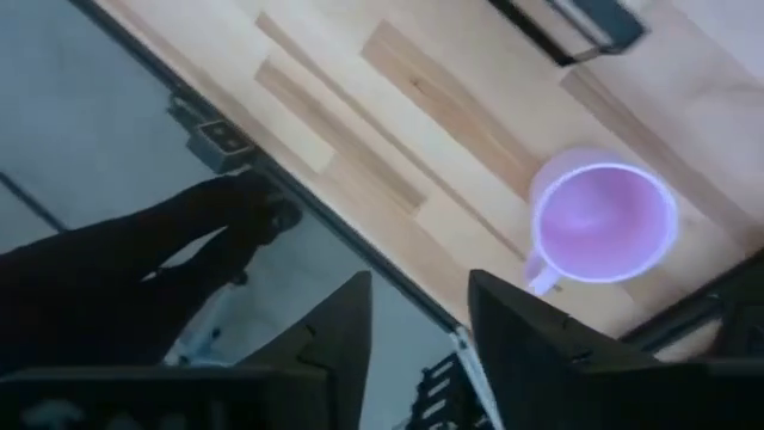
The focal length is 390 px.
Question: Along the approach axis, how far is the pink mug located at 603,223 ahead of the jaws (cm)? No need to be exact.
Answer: 22cm

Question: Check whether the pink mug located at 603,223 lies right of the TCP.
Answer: yes

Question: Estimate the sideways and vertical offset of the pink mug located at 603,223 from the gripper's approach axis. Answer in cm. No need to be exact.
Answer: right 18cm; down 7cm

